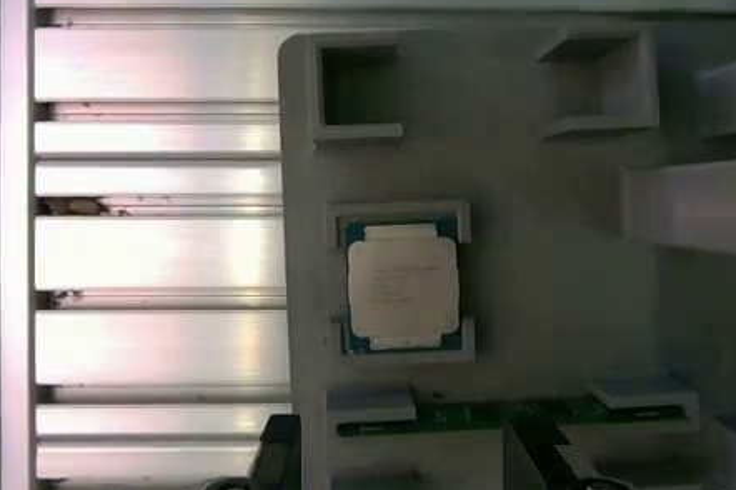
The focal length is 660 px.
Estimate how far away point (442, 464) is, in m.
0.274
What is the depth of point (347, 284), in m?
0.265
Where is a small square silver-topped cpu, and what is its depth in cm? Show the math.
Pixel: (402, 269)
Edge pixels: (401, 226), (405, 347)
Apparent size = sqrt((405 - 401)^2 + (347 - 226)^2) = 121 px
Real size ≈ 4.8 cm
Distance from the camera = focal length * real size / apparent size = 660 * 4.8 / 121 = 26.2 cm
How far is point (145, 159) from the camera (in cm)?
27.8
